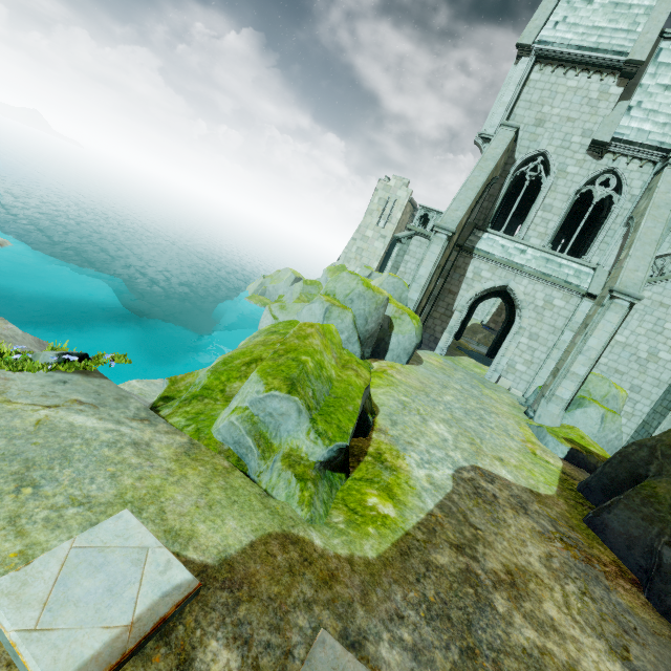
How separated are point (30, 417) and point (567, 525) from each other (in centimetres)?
918

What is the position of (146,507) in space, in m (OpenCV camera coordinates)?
(-1.89, 1.72, 3.34)

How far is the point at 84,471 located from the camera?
3441 millimetres

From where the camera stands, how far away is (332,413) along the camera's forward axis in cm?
552

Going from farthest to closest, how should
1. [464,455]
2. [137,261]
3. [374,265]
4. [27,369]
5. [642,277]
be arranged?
[137,261] → [374,265] → [642,277] → [464,455] → [27,369]

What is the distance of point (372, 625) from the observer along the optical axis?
3.30 metres

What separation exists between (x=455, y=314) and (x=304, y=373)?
585 inches

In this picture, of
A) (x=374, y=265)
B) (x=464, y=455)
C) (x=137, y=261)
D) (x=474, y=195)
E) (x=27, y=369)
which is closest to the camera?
(x=27, y=369)

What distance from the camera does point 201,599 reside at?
9.17 feet

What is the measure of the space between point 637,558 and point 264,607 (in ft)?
23.5

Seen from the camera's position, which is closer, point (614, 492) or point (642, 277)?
point (614, 492)

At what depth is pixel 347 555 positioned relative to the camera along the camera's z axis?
399 cm

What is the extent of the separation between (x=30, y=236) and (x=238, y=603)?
79.4 m

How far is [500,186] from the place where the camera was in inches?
701

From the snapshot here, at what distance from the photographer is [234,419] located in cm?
493

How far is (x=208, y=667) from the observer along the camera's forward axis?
2404 millimetres

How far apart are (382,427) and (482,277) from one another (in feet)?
43.0

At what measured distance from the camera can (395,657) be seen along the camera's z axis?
10.2 feet

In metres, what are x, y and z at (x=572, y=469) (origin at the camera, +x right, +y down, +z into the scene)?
(7.10, 4.00, 10.03)

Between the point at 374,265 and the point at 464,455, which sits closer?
the point at 464,455

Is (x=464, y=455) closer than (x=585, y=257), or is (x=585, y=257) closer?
(x=464, y=455)

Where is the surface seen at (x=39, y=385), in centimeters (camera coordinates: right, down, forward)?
(-401, 67, 454)

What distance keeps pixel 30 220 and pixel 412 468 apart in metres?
104
